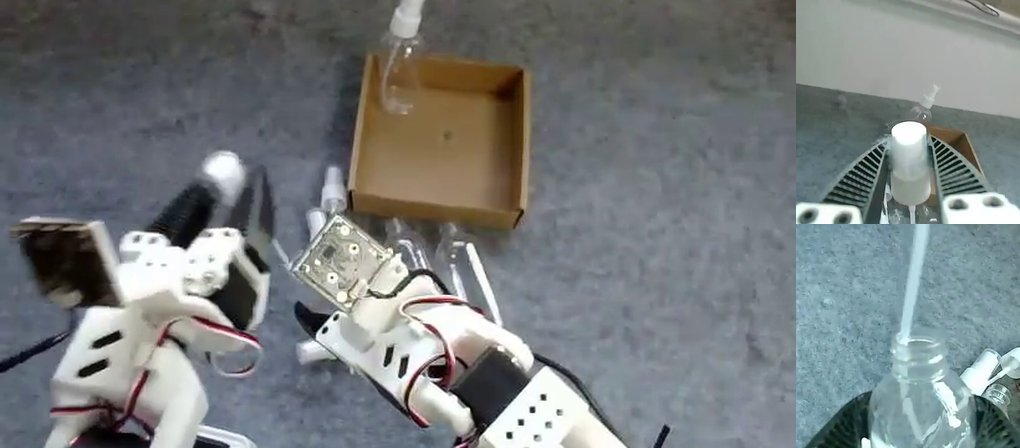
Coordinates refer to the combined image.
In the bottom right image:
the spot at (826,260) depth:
29 centimetres
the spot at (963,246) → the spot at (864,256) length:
11 centimetres
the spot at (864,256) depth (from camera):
30 centimetres
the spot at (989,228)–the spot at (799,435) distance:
29 centimetres
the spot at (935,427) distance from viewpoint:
11 centimetres
